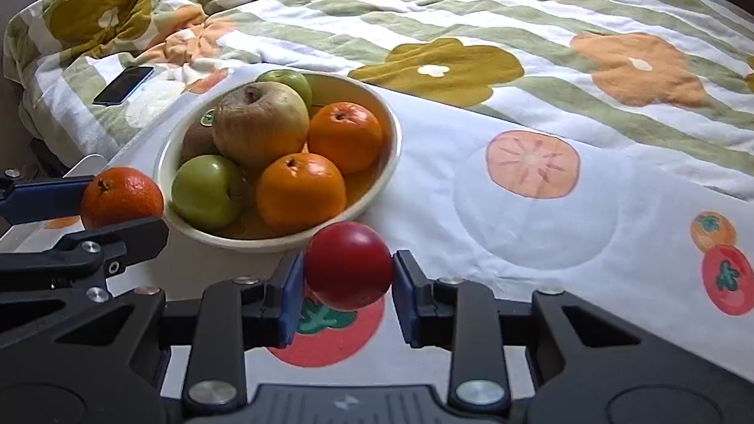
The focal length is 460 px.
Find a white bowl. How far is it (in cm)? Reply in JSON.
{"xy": [329, 90], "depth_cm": 41.7}
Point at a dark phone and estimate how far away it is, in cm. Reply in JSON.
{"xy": [112, 95], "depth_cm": 85.3}
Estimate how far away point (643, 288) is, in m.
0.254
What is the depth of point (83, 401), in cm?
4.6
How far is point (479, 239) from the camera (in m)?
0.308
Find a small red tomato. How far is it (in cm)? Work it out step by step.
Location: (346, 261)
Edges: (348, 222), (348, 310)
Size in pixels = 310 - 222 = 88 px
Physical size ~ 3.0 cm
Depth = focal length * physical size / size in pixels = 460 * 3.0 / 88 = 15.7 cm
